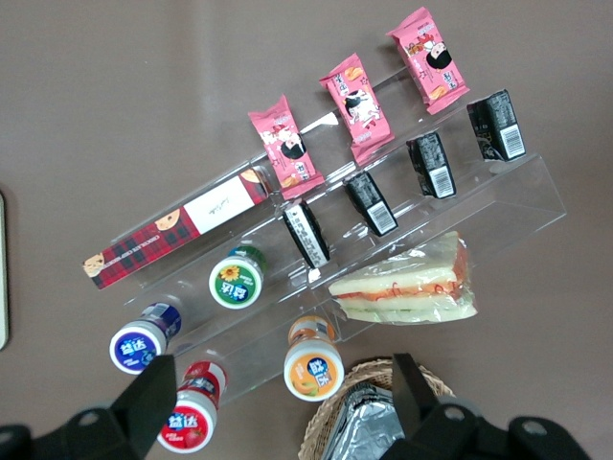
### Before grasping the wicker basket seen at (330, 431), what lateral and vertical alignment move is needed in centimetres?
right by 3.7 and down by 27.9

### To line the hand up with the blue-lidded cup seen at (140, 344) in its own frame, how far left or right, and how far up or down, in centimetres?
left by 17.3 and down by 9.8

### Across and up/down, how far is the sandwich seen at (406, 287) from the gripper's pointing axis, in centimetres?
right by 9.5 and down by 2.1

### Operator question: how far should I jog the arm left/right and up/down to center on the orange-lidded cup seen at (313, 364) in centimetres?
right by 1.1 and down by 9.1

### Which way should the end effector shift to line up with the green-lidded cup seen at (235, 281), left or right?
left

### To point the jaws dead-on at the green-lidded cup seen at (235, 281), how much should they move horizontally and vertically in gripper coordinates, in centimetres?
left by 7.0 and down by 2.9

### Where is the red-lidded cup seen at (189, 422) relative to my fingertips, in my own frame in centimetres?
left by 10.3, down by 14.6 and forward by 16.5

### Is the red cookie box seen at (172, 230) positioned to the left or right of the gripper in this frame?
left

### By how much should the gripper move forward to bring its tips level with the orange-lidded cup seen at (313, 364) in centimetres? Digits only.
16.9

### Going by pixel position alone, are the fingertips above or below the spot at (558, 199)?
below

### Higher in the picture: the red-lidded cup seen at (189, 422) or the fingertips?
the fingertips

